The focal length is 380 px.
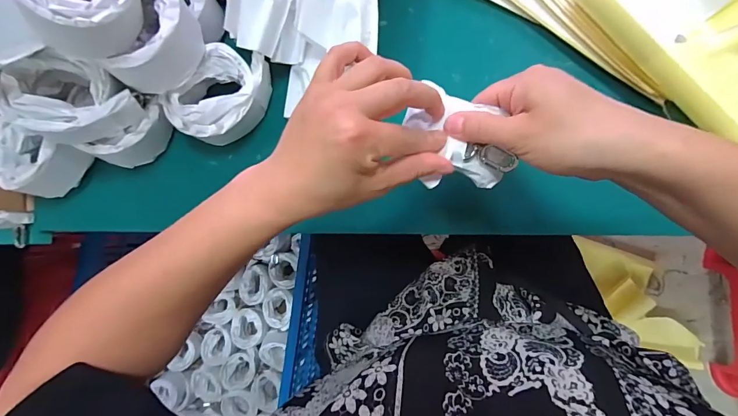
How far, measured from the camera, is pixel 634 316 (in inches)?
38.34

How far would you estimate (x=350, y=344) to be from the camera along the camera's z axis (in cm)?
45.8

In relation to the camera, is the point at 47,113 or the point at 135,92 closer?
the point at 47,113

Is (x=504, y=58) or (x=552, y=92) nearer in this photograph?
(x=552, y=92)

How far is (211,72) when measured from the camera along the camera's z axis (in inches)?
15.75

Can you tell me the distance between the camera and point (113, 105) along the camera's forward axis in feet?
1.167

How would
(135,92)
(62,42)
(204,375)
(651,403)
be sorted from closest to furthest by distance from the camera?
(651,403) < (62,42) < (135,92) < (204,375)

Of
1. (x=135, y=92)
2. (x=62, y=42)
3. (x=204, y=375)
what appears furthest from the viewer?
(x=204, y=375)

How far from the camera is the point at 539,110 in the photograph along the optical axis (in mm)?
231

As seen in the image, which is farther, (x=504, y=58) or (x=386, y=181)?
(x=504, y=58)

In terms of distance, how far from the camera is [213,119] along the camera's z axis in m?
0.380

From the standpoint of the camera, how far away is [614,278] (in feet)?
3.313

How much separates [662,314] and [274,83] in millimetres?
1165

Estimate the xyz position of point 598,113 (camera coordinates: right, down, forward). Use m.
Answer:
(0.128, -0.052, 0.214)

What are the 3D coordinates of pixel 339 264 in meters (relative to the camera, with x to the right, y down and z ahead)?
(-0.044, 0.083, 0.569)

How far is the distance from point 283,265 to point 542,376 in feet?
3.015

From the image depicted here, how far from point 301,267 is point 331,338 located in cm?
25.9

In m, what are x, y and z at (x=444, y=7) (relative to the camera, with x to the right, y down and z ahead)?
(0.081, -0.214, 0.410)

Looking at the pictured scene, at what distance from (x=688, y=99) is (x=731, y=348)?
102.0cm

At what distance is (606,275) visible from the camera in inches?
39.59

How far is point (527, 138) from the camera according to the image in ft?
0.777

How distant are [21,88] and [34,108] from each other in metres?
0.033

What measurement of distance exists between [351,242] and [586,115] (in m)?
0.409
